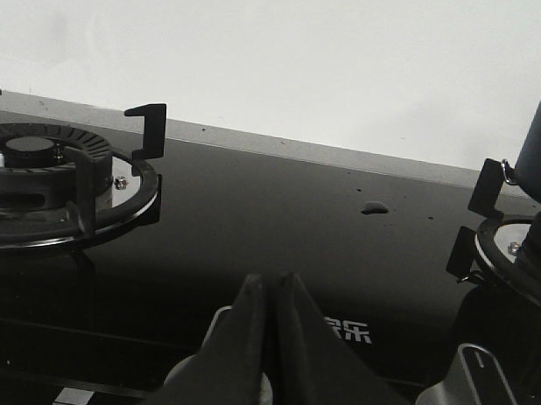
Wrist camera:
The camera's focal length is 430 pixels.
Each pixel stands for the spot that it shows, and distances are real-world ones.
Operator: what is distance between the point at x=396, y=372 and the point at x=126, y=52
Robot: 47.8 centimeters
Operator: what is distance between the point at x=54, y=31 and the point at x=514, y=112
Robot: 57.6 centimeters
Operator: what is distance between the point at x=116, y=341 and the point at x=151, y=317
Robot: 2.2 centimeters
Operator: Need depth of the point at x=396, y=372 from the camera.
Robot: 21.9 centimeters
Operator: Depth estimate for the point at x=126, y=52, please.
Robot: 53.2 centimeters
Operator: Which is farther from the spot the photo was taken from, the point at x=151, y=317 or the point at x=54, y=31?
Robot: The point at x=54, y=31
